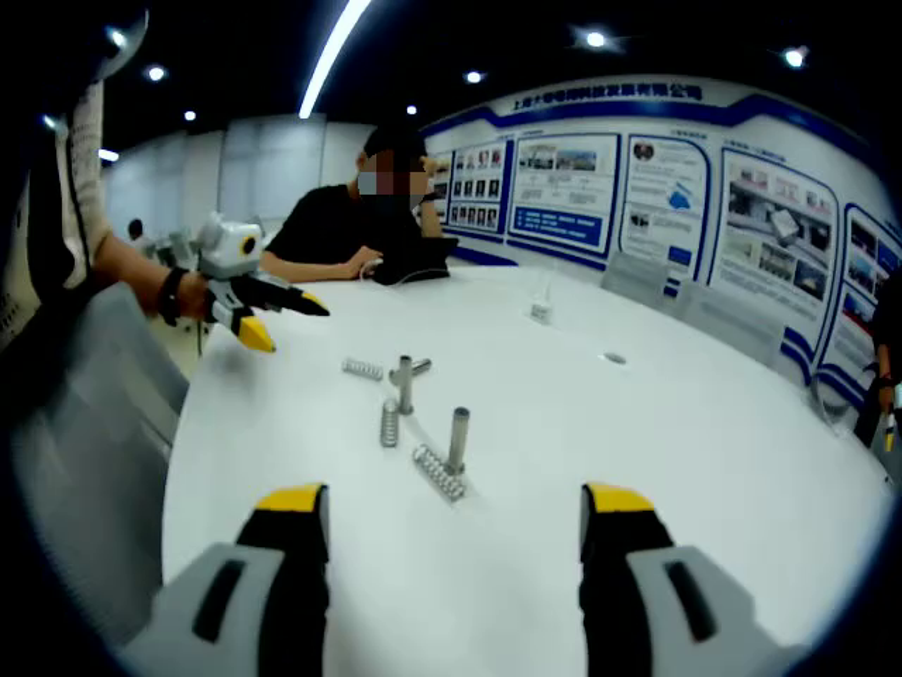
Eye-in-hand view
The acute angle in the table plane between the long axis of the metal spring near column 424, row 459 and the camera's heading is 40°.
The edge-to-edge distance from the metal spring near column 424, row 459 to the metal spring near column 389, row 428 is 20 mm.
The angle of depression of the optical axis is 23°.
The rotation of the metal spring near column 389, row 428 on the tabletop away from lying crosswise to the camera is 82°.
